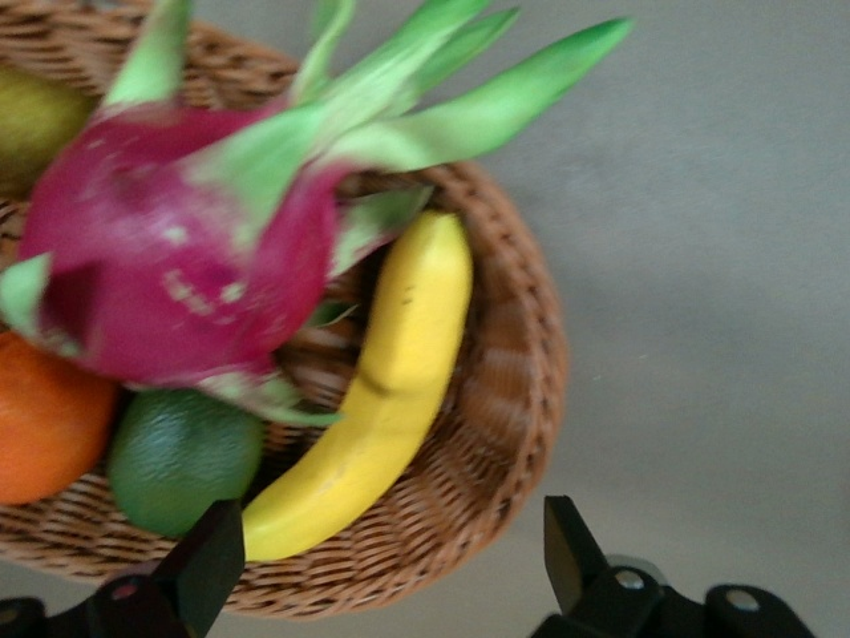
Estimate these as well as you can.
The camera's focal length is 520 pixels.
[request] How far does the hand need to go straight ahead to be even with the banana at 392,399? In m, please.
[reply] about 0.067 m
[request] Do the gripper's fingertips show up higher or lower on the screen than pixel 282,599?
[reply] higher
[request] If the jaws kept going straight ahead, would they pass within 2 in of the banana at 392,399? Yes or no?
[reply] yes
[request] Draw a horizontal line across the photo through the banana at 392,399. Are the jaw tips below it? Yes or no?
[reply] yes
